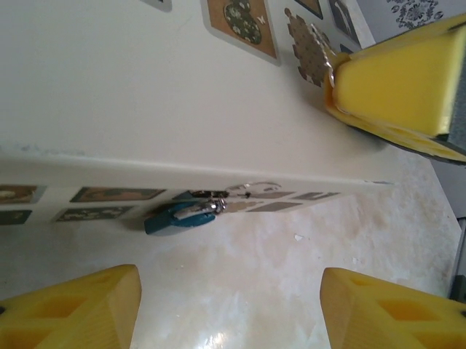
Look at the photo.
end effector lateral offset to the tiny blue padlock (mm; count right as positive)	-20
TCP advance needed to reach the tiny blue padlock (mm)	27
